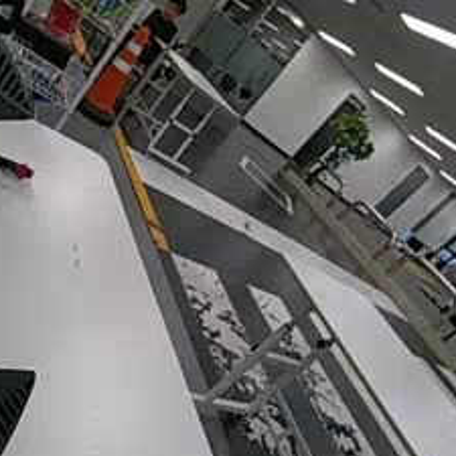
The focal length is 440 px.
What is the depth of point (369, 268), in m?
6.575
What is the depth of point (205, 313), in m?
2.419
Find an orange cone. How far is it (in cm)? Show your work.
Pixel: (104, 96)
Opposite edges: (97, 111), (129, 41)
Size in pixels = √((129 − 97)² + (111 − 41)²) = 77 px
True size ≈ 57.2 cm
Distance = focal length × true size / size in pixels = 440 × 57.2 / 77 = 326.9 cm
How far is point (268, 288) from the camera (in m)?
3.327
